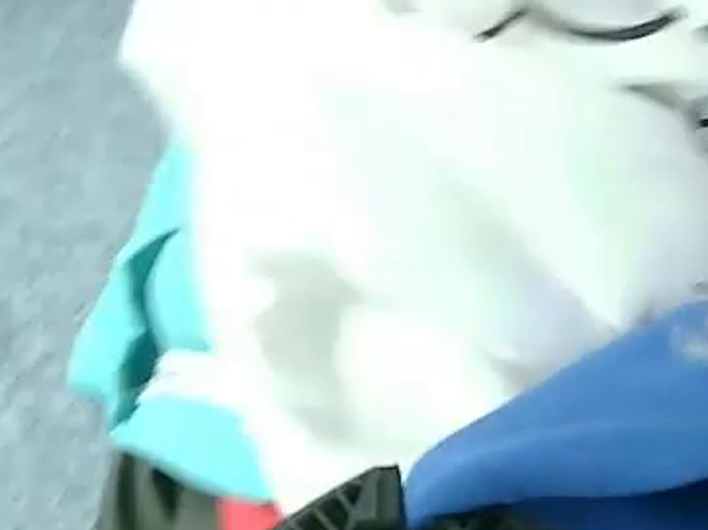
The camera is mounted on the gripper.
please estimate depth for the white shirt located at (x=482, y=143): 6.4 inches.
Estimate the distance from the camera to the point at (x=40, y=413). 13.5 inches.
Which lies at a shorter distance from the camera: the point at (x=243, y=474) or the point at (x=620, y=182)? The point at (x=620, y=182).
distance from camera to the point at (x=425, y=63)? 6.5 inches.
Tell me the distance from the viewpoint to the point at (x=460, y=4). 6.5 inches.
